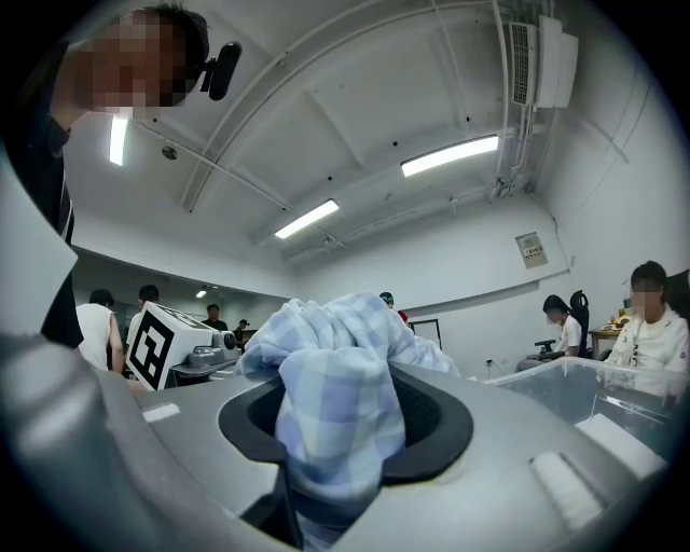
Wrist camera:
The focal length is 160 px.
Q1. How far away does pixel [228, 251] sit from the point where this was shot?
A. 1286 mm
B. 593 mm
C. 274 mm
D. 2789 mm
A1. D

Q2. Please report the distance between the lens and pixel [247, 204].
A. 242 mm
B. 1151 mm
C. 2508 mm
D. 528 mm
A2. C

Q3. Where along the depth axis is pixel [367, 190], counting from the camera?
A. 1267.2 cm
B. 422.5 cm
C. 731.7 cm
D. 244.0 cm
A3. D

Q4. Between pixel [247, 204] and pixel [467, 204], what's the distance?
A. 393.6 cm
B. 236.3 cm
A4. A

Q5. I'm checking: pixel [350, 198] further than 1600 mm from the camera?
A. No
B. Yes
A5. B

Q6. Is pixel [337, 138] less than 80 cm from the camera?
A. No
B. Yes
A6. A

